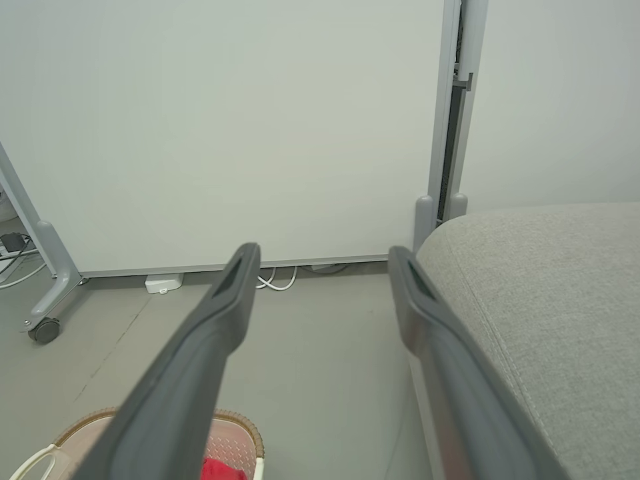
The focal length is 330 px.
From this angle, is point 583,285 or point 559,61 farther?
point 559,61

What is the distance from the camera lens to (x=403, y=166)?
0.729 metres

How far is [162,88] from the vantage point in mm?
649

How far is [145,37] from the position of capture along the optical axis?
0.602 metres

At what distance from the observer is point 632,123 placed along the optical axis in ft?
2.154

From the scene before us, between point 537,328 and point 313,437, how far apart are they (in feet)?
1.432

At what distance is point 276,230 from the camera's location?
2.702 ft

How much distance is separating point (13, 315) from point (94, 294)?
0.217 m

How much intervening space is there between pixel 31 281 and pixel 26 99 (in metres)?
0.638

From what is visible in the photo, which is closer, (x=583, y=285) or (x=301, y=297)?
(x=583, y=285)

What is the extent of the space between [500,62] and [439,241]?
42.0cm

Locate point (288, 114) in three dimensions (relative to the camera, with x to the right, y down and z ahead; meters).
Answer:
(-0.067, -0.260, 0.672)

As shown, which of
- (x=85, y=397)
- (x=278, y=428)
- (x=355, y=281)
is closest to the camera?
(x=278, y=428)

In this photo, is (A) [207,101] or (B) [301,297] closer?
(A) [207,101]

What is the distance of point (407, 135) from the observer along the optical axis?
27.21 inches

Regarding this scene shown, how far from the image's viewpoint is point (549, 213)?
17.17 inches

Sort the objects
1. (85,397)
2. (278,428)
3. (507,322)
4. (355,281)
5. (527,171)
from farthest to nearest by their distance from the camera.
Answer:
(355,281)
(527,171)
(85,397)
(278,428)
(507,322)

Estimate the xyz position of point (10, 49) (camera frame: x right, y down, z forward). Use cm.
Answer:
(-60.9, -37.6, 61.1)

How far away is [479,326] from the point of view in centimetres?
31.2

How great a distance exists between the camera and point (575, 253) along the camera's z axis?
340 millimetres

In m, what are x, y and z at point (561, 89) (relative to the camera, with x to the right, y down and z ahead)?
(0.487, -0.304, 0.629)

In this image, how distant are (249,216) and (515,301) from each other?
62.4 centimetres

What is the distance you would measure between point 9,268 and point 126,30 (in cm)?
99.5
